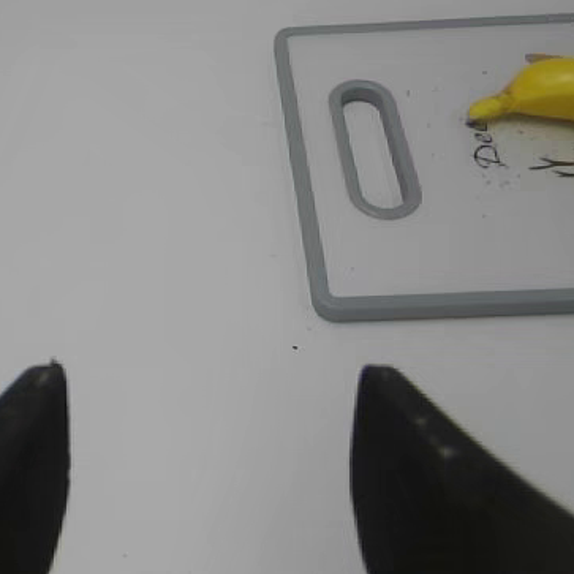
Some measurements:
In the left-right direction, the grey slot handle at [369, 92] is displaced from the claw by 104 mm right.
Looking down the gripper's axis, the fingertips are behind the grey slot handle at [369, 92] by 384 mm.
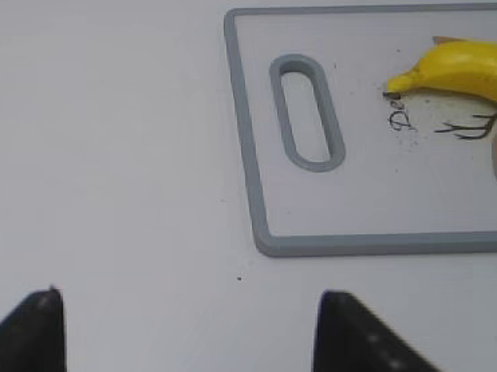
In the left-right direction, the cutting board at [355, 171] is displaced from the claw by 112 mm right.
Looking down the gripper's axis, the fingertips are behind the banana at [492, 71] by 343 mm.
